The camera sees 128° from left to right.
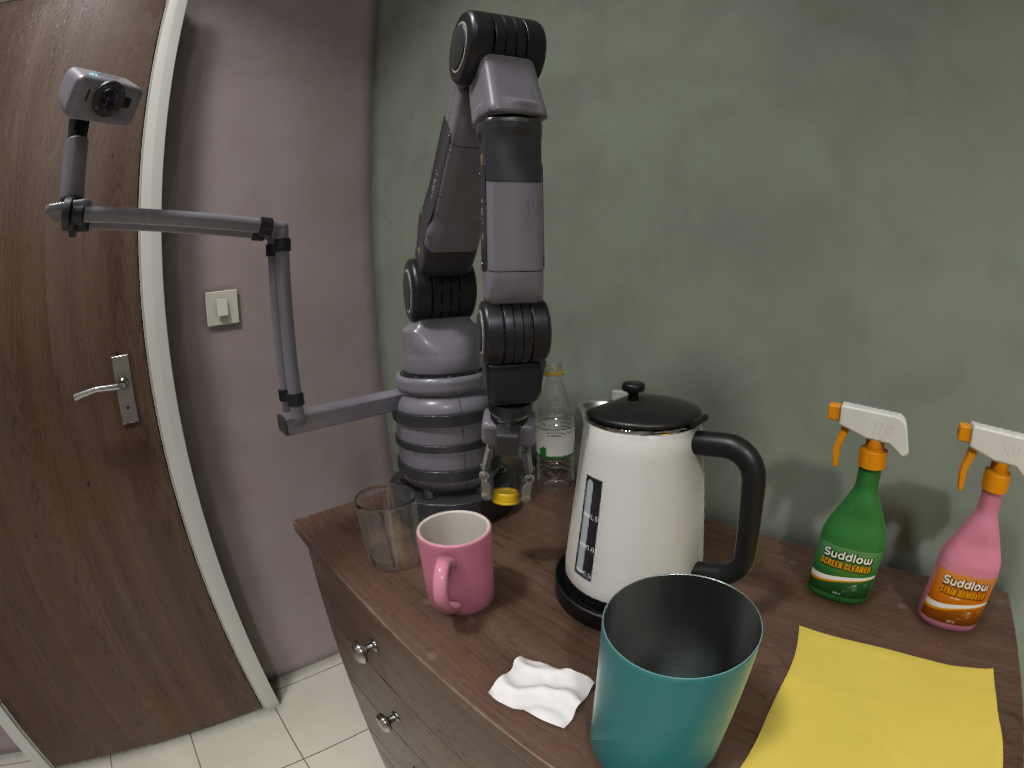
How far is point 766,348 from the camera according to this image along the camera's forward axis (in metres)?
0.535

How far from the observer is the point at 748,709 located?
0.932ft

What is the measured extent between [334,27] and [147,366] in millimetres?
1085

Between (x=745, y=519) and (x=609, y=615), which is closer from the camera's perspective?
(x=609, y=615)

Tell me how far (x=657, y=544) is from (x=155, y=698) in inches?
53.94

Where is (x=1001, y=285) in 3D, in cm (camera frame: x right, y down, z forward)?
(54.4, -10.9, 28.9)

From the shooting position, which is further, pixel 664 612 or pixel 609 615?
pixel 664 612

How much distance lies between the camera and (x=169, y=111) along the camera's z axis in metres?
0.767

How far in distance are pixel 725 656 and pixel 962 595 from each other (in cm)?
30.3

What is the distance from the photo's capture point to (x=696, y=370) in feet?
2.027

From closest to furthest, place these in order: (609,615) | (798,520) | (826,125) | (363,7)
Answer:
(609,615), (826,125), (798,520), (363,7)

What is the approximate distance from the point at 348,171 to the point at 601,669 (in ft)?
4.271

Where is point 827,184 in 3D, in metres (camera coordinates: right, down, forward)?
(0.384, -0.243, 0.428)

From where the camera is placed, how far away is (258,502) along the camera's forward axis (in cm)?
109.0

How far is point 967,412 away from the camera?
1.123 feet

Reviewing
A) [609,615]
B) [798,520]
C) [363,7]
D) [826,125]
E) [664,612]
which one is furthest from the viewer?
[363,7]

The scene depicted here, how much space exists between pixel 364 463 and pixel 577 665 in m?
1.070

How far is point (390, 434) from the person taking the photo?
135.1 centimetres

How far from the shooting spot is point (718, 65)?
1.586ft

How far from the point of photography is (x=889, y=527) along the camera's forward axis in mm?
428

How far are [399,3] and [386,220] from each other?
686 millimetres

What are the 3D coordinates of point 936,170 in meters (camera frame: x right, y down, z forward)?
(0.484, -0.243, 0.320)

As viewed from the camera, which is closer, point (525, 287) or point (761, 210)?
point (525, 287)
